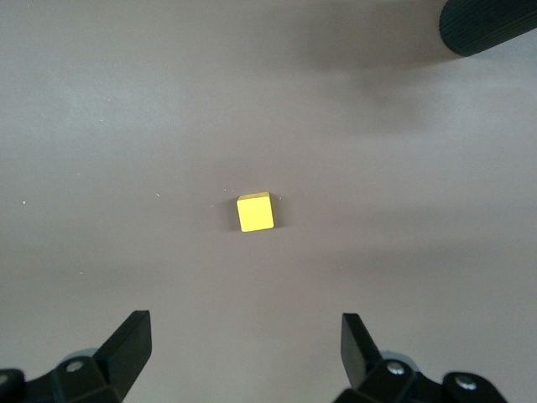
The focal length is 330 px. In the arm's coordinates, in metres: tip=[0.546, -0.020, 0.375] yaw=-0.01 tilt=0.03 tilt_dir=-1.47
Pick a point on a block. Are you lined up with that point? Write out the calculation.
Block: at (256, 212)
Going straight down, the gripper lands at: (260, 211)
Gap right in the picture: about -0.007 m
Gap up in the picture: about -0.002 m
Picture right, in the arm's axes = (cos(yaw), sin(yaw)) = (cos(-0.01), sin(-0.01)) = (1.000, -0.010)
Picture up, in the arm's axes = (-sin(yaw), cos(yaw)) = (0.010, 1.000)
Move = gap right * picture right + gap up * picture up = -0.007 * (1.000, -0.010) + (-0.002) * (0.010, 1.000) = (-0.007, -0.002) m
Goal = tip + move = (0.546, -0.020) + (-0.007, -0.002) = (0.539, -0.022) m
Length of the move = sqrt((-0.007)^2 + (-0.002)^2) = 0.007 m
Lined up (within 0.02 m)? 0.007 < 0.02, so yes
